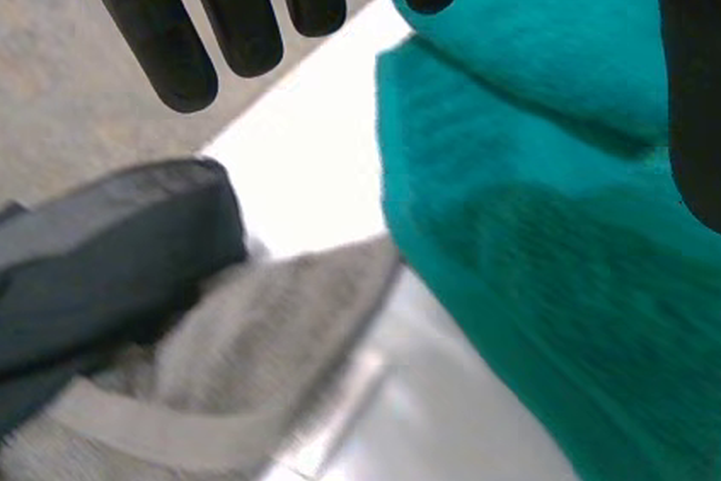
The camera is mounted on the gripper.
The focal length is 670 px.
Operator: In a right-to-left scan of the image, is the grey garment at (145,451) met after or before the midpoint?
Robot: After
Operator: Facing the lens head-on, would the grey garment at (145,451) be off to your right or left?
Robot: Right
